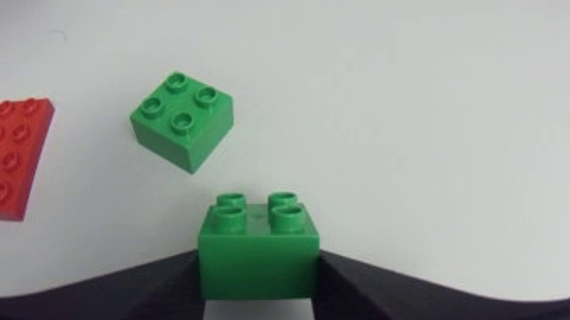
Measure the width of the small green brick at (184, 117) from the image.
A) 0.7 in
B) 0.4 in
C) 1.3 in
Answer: C
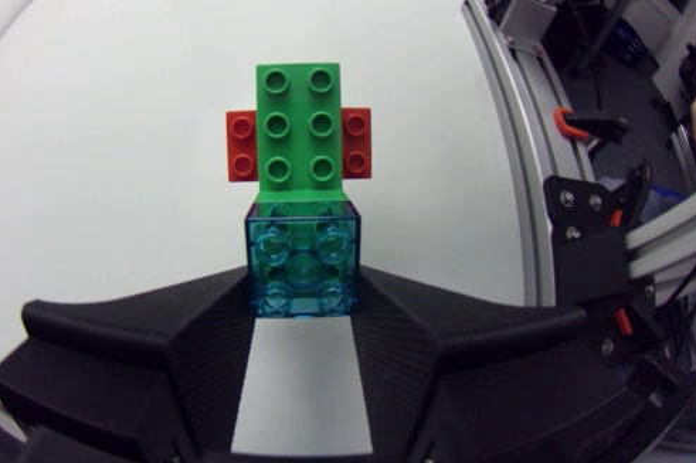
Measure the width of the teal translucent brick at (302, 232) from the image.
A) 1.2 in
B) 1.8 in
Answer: A
